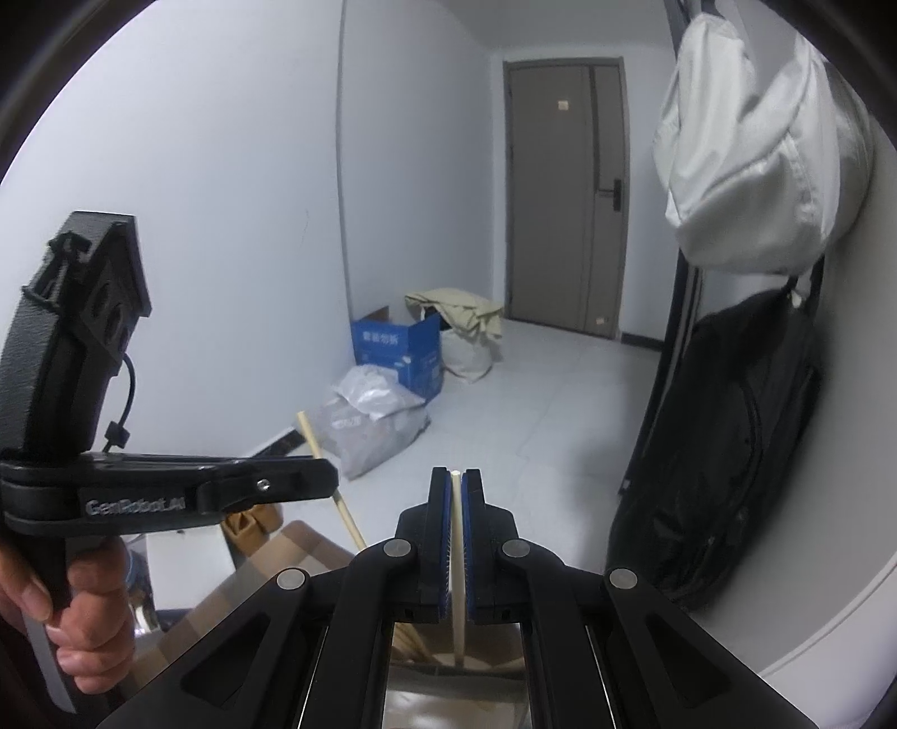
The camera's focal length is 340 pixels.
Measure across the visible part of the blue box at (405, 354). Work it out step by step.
Actual span ≈ 35.8 cm
Opposite edges: (355, 356), (440, 353)
Span in the image = √((440 − 355)² + (356 − 353)²) = 85 px
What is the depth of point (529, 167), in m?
1.94
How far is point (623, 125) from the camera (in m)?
1.48
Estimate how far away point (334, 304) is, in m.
1.24
